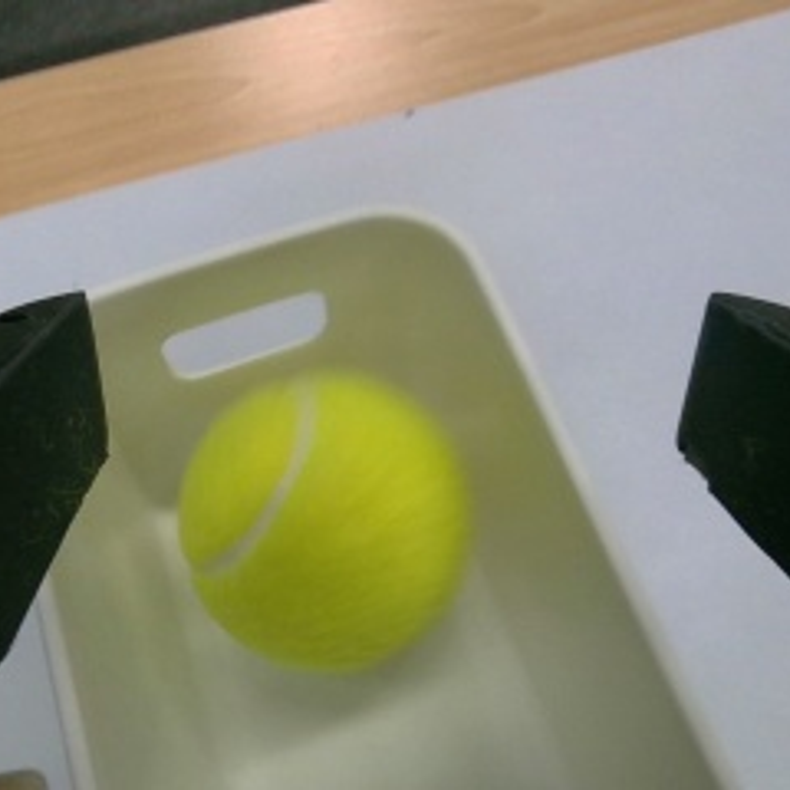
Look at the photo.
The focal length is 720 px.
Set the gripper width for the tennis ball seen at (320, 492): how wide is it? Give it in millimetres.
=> Approximately 67mm
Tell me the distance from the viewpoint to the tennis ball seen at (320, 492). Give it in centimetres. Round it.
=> Approximately 16cm
